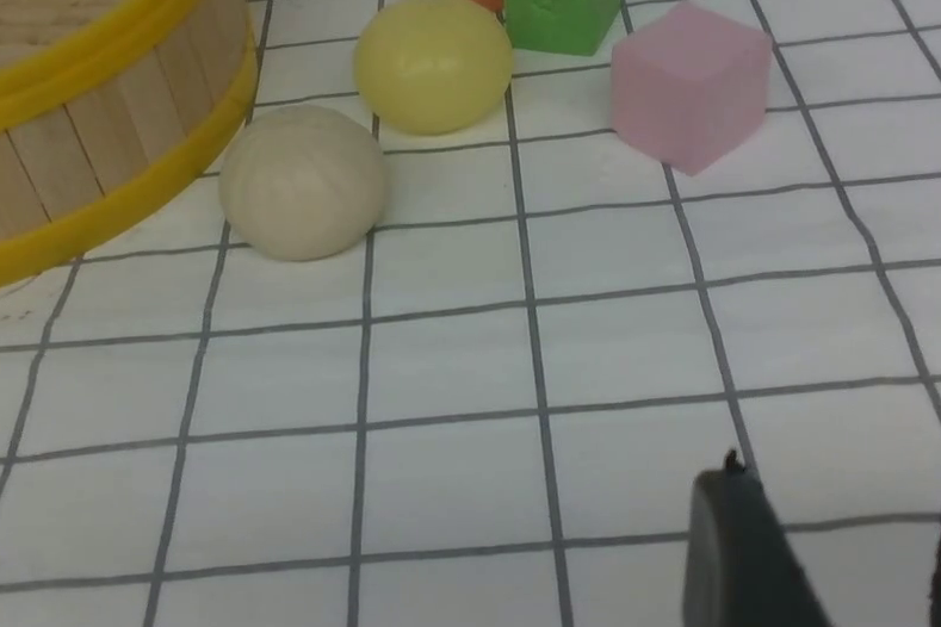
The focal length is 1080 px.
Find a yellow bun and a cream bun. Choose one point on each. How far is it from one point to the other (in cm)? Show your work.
Yellow bun: pixel (434, 63), depth: about 35.9 cm
Cream bun: pixel (303, 182), depth: about 32.4 cm
Difference in the image plane: about 5.9 cm
Depth difference = 35.9 - 32.4 = 3.5 cm
Straight-line distance = sqrt(difference in the image plane^2 + depth difference^2) = sqrt(5.9^2 + 3.5^2) = 6.9 cm
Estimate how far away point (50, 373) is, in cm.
31.5
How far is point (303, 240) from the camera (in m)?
0.330
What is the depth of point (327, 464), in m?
0.273
